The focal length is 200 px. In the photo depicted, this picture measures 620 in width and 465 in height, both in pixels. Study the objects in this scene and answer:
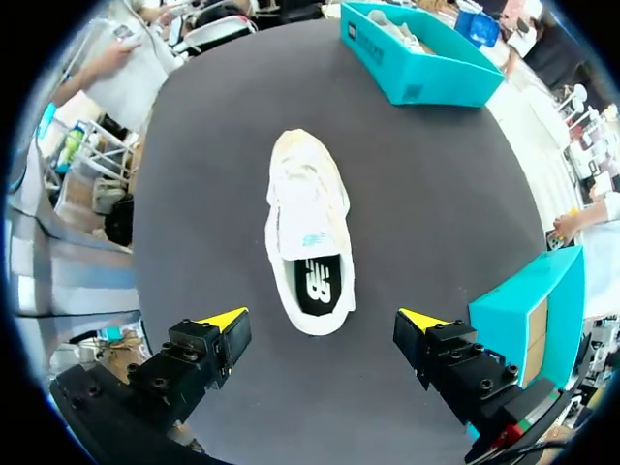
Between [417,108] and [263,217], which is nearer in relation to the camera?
[263,217]

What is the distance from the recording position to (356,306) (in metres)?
0.287

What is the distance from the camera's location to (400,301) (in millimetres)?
285

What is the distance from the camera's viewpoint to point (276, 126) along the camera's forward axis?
0.342 m

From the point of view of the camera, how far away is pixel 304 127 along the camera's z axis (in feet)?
1.111

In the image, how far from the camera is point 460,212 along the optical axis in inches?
11.92

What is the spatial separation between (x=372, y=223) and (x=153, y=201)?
45.8 cm

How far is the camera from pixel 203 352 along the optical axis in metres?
0.062

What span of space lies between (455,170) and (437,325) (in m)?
0.356

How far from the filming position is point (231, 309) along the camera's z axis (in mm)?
293

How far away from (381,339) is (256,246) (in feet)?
0.796

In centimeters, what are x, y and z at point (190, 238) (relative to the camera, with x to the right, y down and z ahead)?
(-24.2, 0.1, 31.5)

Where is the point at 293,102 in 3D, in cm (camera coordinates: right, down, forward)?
(-6.3, -28.2, 35.1)

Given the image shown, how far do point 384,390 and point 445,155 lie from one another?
441 mm

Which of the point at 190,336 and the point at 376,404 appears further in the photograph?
the point at 376,404

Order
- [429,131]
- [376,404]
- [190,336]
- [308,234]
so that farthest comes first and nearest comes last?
[429,131] > [376,404] > [308,234] > [190,336]

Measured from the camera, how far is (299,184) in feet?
0.739

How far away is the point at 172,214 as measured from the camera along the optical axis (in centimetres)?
32.5

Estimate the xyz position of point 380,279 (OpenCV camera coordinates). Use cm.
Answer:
(8.5, 6.1, 29.2)

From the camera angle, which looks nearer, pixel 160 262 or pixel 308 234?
pixel 308 234

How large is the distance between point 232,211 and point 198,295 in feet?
0.527

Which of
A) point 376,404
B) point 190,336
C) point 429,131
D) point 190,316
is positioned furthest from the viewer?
point 429,131

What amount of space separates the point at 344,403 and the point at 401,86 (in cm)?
57.7
